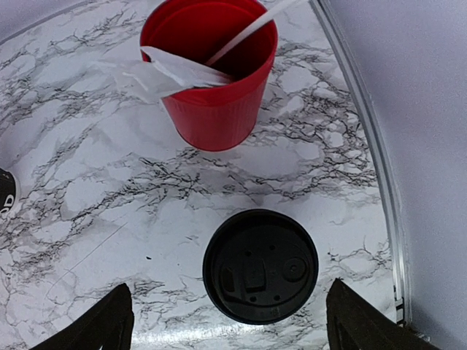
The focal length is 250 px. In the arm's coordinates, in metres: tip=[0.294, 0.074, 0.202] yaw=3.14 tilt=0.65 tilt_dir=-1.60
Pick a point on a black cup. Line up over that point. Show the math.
Black cup: at (9, 191)
Where the gripper would land: (227, 267)
Error right in the picture ≈ -0.307 m
Error up in the picture ≈ 0.063 m
Picture right, in the arm's axes = (cos(yaw), sin(yaw)) = (cos(3.14), sin(3.14)) = (-1.000, 0.002)
Picture up, in the arm's axes = (-sin(yaw), cos(yaw)) = (-0.002, -1.000)
Move = error right * picture right + error up * picture up = -0.307 * (-1.000, 0.002) + 0.063 * (-0.002, -1.000) = (0.307, -0.064) m
Goal = tip + move = (0.294, 0.074) + (0.307, -0.064) = (0.601, 0.010) m
Length of the move = sqrt(0.307^2 + (-0.064)^2) = 0.314 m
Lined up already (within 0.02 m)? 0.314 >= 0.02, so no
